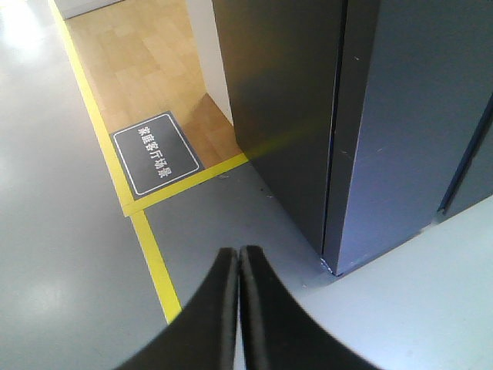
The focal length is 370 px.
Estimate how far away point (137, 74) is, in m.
1.831
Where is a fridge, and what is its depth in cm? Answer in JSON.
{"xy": [400, 131], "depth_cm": 71.4}
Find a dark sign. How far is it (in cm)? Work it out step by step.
Position in the image: (155, 154)
Endpoints: (122, 167), (185, 138)
Size in the image = sqrt((185 - 122)**2 + (167 - 138)**2) = 69 px
Physical size ~ 27.5 cm
Distance = focal length * physical size / size in the image = 370 * 27.5 / 69 = 147.5 cm
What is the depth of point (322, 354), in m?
0.060
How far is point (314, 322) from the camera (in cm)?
7.1
